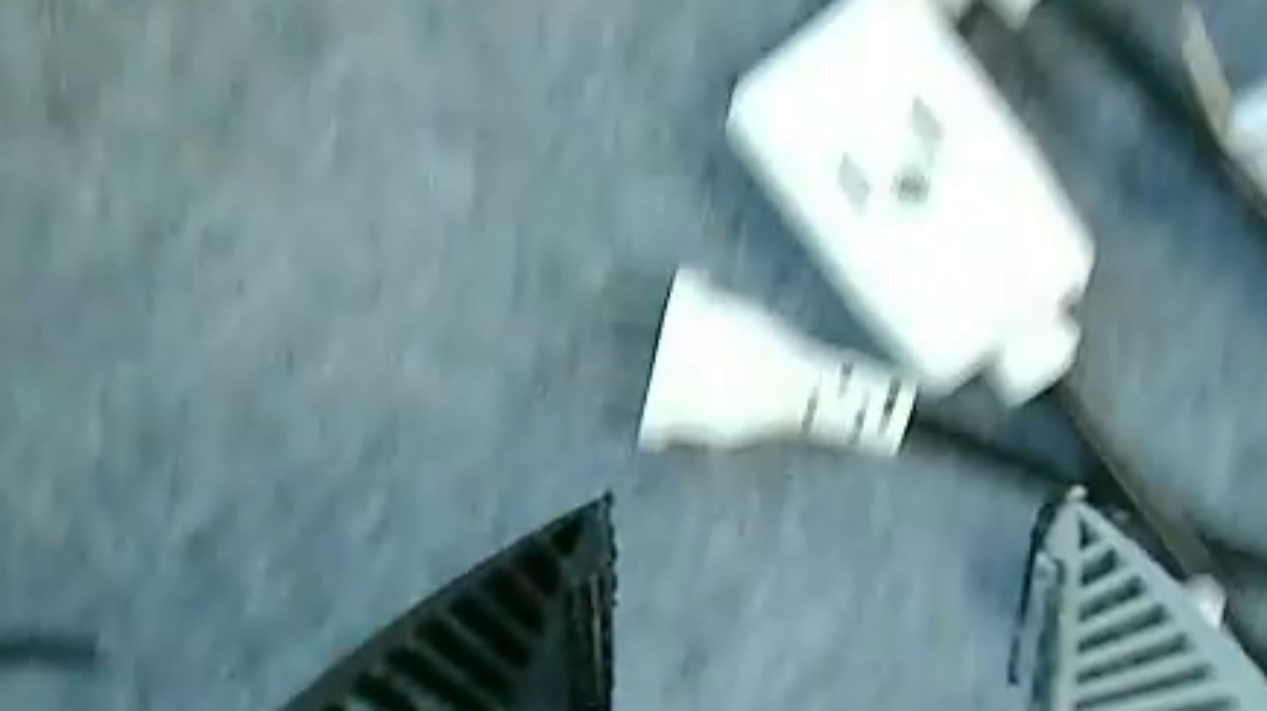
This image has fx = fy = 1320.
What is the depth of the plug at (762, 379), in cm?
19.3
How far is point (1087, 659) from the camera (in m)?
0.103
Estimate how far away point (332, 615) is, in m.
0.220
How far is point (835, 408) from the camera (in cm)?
19.5
